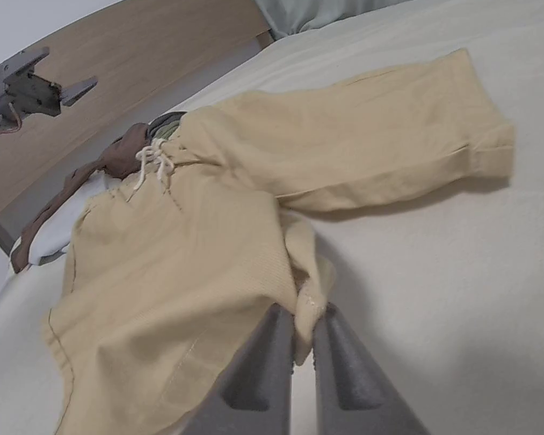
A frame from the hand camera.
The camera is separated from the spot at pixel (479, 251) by 10.5 cm.
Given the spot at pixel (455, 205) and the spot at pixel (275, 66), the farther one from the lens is the spot at pixel (275, 66).
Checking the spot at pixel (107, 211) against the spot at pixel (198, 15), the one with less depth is the spot at pixel (107, 211).
